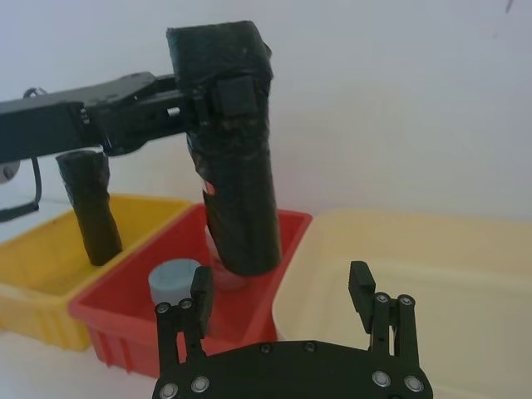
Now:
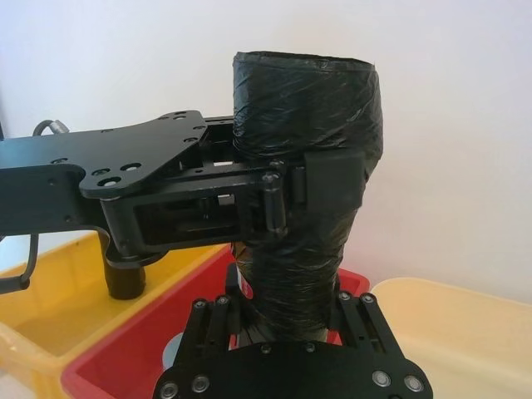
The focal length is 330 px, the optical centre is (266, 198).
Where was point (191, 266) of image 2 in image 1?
[162, 224]
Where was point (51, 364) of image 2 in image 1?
[54, 303]
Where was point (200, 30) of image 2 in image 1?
[142, 17]
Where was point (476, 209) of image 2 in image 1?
[391, 148]
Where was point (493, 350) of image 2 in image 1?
[412, 255]
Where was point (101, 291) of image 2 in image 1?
[82, 262]
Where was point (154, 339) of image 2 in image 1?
[138, 282]
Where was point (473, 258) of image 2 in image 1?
[394, 189]
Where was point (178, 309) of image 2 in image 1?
[155, 258]
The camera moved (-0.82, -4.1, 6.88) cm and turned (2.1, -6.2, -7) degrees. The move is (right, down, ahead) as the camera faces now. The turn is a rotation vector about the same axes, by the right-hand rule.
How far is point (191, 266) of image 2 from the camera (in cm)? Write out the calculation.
In image 1: (162, 224)
Lens distortion: small
Corrected for the turn = (162, 224) rotated by (-2.1, 6.2, 7) degrees = (197, 225)
Disparity in y = 225 - 266 = -41 px
Pixels from centre = 225 - 198 = 27 px
Depth = (focal length * move down - pixels from centre * move ahead) / disparity = (330 * (-4.1) - 27 * 6.88) / (-41) = (-1353 - 185.76) / (-41) = -1538.76 / (-41) = 37.5 cm
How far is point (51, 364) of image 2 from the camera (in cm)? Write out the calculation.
In image 1: (54, 303)
Lens distortion: small
Corrected for the turn = (54, 303) rotated by (-2.1, 6.2, 7) degrees = (88, 286)
Disparity in y = 286 - 364 = -78 px
Pixels from centre = 286 - 198 = 88 px
Depth = (focal length * move down - pixels from centre * move ahead) / disparity = (330 * (-4.1) - 88 * 6.88) / (-78) = (-1353 - 605.44) / (-78) = -1958.44 / (-78) = 25.1 cm
